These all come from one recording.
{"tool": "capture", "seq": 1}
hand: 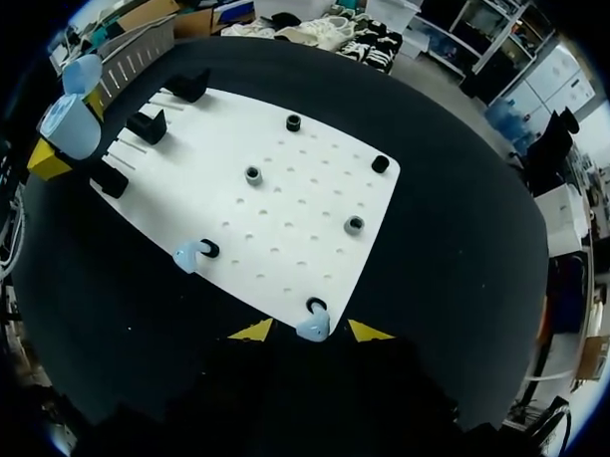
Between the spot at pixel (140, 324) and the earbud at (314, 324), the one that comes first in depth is the earbud at (314, 324).
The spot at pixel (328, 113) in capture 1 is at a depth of 19 cm.
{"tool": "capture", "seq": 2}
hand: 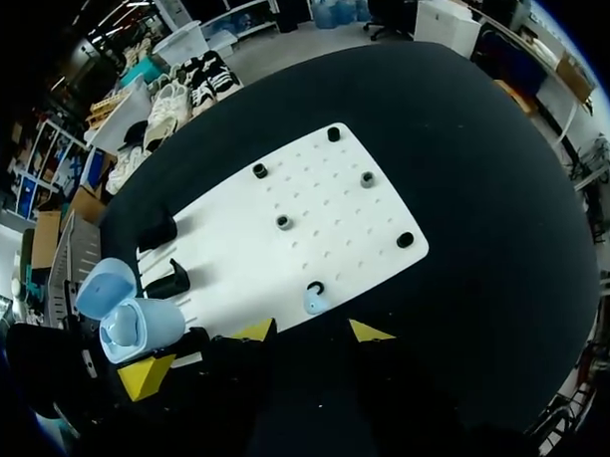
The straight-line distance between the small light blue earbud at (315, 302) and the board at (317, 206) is 9 cm.
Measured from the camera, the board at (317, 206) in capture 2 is 18 cm away.
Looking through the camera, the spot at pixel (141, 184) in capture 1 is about 14 cm away.
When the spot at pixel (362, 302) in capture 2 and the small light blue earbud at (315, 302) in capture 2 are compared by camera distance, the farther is the spot at pixel (362, 302) in capture 2.
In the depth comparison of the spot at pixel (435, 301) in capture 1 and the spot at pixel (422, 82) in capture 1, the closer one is the spot at pixel (435, 301) in capture 1.
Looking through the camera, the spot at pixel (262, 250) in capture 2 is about 18 cm away.
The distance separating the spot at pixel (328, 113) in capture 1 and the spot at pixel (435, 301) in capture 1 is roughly 20 cm.
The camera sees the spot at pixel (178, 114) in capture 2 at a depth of 60 cm.
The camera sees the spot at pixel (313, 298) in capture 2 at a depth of 13 cm.
